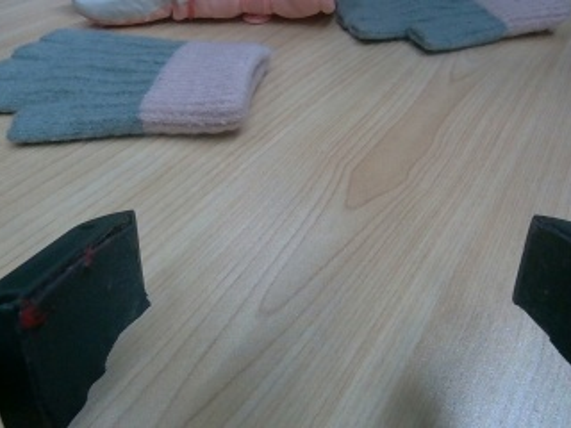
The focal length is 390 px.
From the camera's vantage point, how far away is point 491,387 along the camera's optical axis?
114 mm

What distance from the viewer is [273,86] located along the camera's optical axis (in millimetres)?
230

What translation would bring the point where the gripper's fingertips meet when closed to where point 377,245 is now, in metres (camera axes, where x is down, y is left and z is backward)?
(0.005, -0.024, -0.037)

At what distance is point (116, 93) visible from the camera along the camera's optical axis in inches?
8.01

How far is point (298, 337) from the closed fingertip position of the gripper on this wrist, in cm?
3.5

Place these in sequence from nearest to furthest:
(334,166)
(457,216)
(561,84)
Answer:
1. (457,216)
2. (334,166)
3. (561,84)

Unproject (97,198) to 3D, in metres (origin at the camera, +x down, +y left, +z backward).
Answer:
(-0.007, 0.081, -0.168)

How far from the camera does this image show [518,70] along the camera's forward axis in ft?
0.796

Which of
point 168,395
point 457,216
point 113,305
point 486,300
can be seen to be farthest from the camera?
point 457,216

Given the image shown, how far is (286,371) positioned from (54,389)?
0.229 feet

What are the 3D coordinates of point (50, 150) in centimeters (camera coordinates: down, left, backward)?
(-3.1, 11.5, -19.0)

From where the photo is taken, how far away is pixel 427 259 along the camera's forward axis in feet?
0.476

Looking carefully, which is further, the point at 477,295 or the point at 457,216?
the point at 457,216

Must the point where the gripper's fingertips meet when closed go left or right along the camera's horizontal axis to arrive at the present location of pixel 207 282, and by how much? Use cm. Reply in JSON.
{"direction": "left", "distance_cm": 3.9}

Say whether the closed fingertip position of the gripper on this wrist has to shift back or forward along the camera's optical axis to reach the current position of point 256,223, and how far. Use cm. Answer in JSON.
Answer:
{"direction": "forward", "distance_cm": 4.4}

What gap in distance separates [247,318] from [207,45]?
177 mm

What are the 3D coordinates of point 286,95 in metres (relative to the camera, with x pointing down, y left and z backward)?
(-0.068, -0.001, -0.223)

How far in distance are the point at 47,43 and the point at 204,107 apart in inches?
5.41

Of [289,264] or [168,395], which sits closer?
[168,395]

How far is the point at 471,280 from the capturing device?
0.139 m

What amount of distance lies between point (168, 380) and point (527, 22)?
31.3 centimetres

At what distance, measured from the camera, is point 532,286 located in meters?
0.083

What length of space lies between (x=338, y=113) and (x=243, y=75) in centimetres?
5.4

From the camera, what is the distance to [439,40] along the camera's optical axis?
9.91 inches

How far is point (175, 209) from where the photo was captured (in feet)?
0.535

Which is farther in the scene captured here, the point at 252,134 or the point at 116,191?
the point at 252,134

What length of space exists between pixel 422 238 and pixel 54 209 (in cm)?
15.2
